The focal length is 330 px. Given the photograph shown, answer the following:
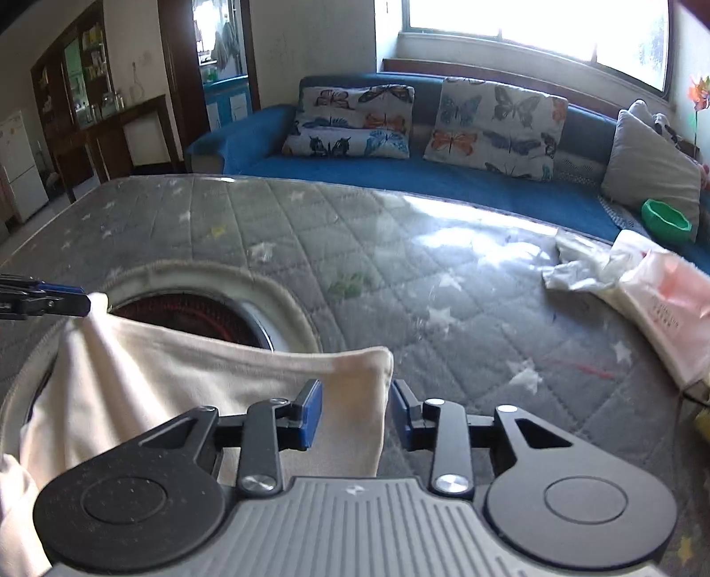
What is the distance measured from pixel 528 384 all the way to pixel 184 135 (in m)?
2.842

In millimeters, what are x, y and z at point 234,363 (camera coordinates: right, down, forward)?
(-71, 33, 184)

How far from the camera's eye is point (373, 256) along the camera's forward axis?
0.964ft

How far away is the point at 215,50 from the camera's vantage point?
2640 mm

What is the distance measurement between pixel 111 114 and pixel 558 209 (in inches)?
116.75

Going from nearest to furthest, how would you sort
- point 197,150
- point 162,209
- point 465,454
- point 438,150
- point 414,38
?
1. point 465,454
2. point 162,209
3. point 197,150
4. point 438,150
5. point 414,38

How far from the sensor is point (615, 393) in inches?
6.88

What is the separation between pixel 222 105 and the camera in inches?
104.35

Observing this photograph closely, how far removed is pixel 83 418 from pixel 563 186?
1.693m

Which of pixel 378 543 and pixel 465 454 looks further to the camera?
pixel 465 454

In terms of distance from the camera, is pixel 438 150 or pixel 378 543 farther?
pixel 438 150

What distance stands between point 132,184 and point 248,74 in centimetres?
171.7

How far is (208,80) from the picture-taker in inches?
105.80

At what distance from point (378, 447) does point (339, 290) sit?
142 mm

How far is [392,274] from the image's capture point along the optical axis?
10.81 inches

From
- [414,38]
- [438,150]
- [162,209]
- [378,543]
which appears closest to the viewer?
[378,543]

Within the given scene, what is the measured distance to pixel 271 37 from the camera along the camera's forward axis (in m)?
1.446

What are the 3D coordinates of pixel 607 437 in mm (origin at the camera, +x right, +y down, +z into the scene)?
(163, 84, 153)

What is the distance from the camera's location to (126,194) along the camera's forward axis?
48.1 cm

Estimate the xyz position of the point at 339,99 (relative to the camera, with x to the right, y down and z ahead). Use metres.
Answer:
(-0.076, -1.048, 1.427)

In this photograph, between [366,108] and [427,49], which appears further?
[427,49]

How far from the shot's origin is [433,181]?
3.945 feet

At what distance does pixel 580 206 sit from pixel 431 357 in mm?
1329
